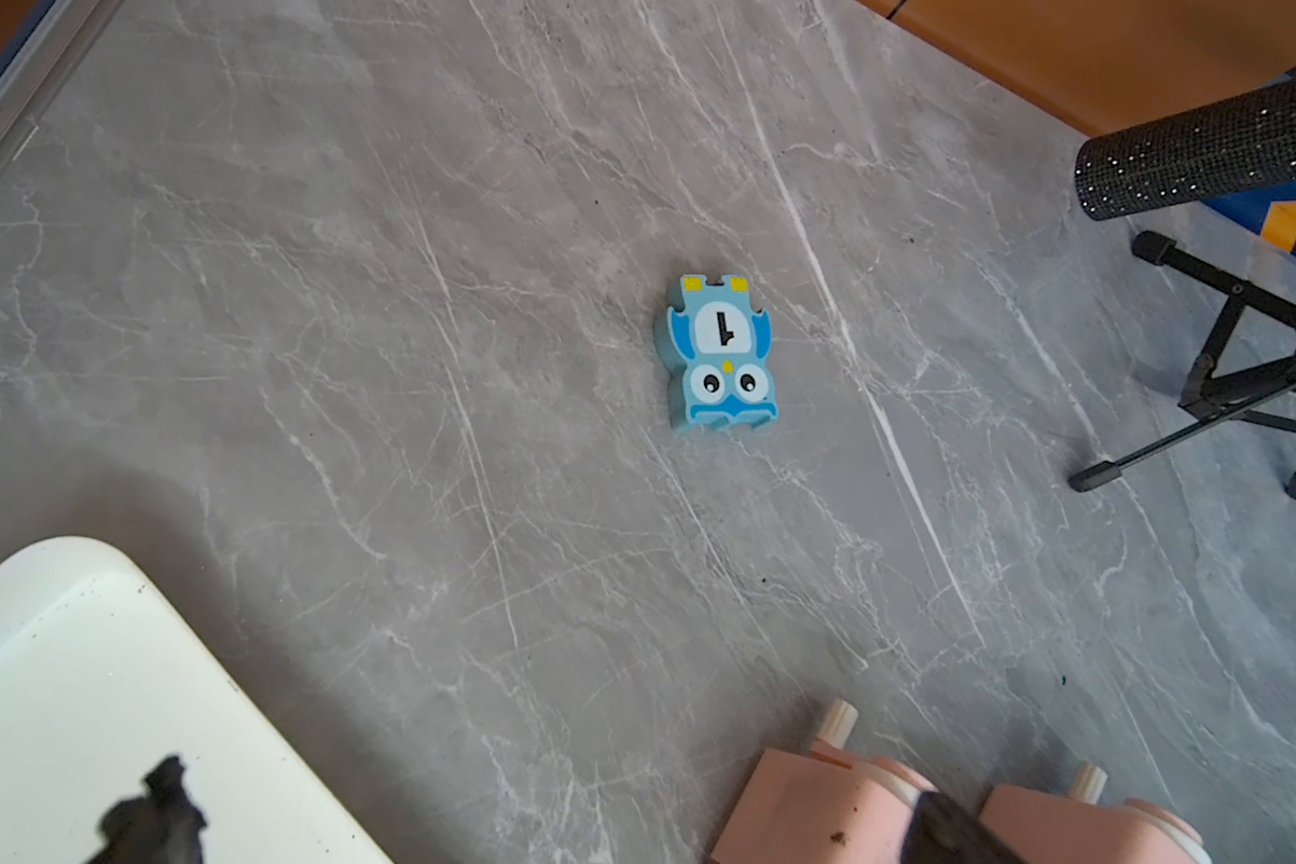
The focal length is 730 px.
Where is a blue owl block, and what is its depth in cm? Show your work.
Position in the image: (714, 337)
Opposite edges: (709, 281), (721, 429)
Span in pixels = √((721 - 709)² + (429 - 281)²) = 148 px
Real span ≈ 6.8 cm
Distance from the camera = focal length · real span / span in pixels = 730 · 6.8 / 148 = 33.5 cm
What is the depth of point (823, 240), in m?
0.397
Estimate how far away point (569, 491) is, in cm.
32.9
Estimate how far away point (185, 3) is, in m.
0.341
